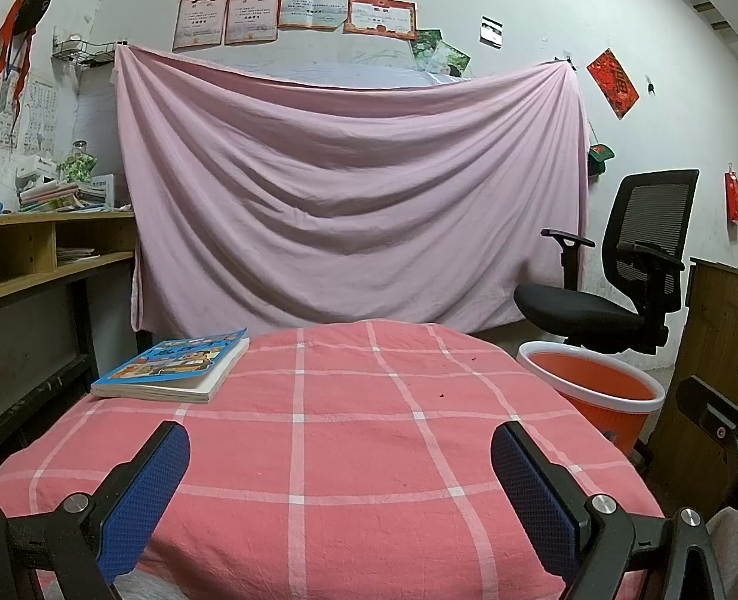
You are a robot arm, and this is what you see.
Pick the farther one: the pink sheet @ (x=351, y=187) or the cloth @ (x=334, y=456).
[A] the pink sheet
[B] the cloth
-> [A] the pink sheet
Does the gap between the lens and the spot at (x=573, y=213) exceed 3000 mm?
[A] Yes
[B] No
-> [B] No
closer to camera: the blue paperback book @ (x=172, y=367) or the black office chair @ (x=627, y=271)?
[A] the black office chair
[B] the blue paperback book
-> [B] the blue paperback book
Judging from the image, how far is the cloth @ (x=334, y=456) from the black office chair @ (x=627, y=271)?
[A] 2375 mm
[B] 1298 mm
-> [B] 1298 mm
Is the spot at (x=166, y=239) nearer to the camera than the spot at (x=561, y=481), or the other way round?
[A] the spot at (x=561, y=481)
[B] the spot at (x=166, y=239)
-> [A] the spot at (x=561, y=481)
